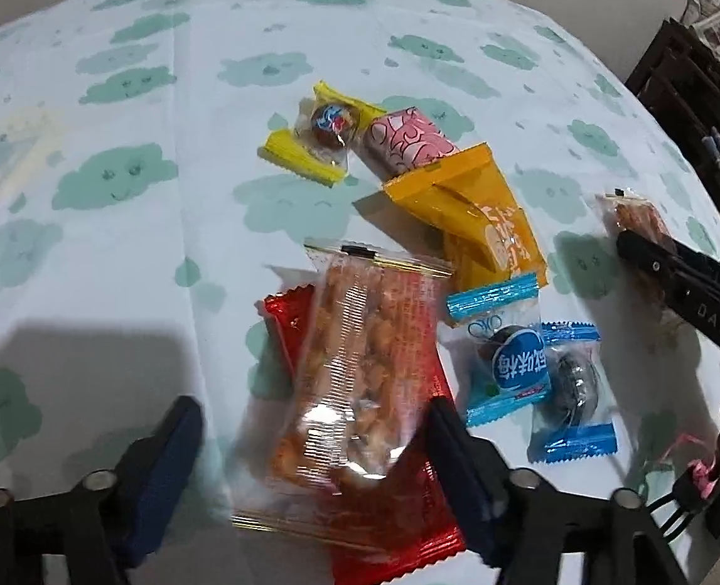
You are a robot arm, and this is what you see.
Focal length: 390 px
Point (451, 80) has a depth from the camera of 26.3 cm.
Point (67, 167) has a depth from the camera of 15.7 cm.
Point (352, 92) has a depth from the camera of 22.5 cm.
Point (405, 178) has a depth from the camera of 16.6 cm.
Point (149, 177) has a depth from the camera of 16.4 cm.
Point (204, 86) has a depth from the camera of 20.5 cm.
